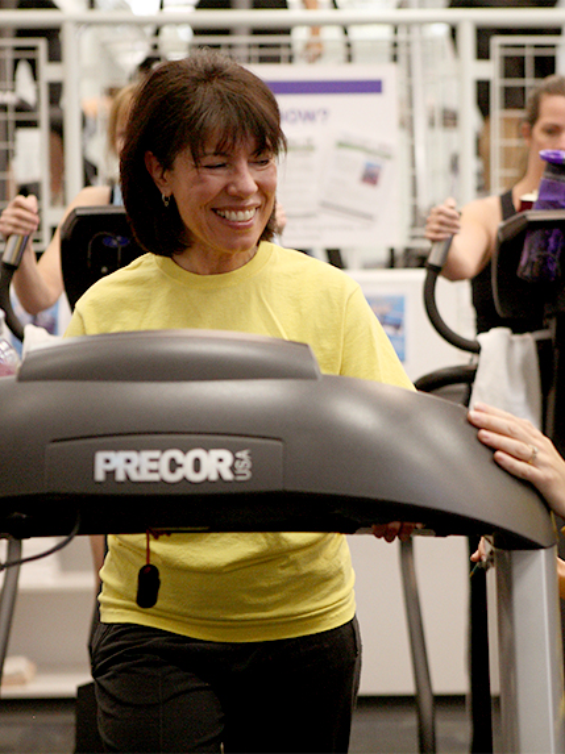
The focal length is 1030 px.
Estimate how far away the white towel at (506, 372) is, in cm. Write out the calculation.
Edges: (536, 333), (536, 428)
Physical span: about 20.4 cm
Span in the image = 428 - 333 = 95 px
Depth = focal length * physical span / span in the image = 1030 * 20.4 / 95 = 221.2 cm
